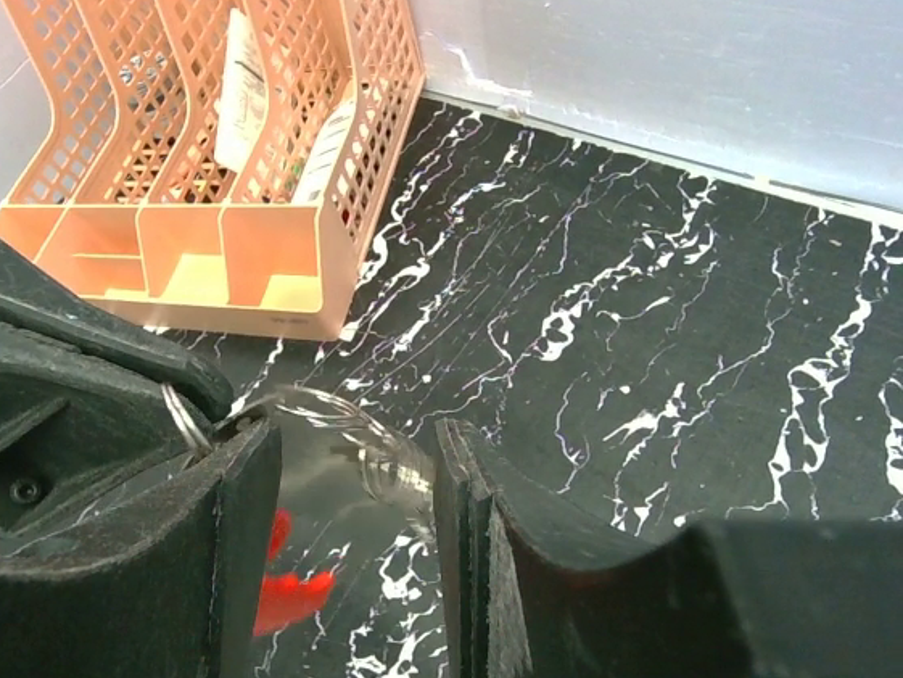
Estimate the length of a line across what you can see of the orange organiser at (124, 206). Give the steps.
Real span ≈ 34.1 cm
Edges: (37, 152), (398, 152)
Span in pixels = 398 - 37 = 361 px
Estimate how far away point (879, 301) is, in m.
0.40
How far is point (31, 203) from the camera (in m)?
0.55
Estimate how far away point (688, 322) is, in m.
0.43
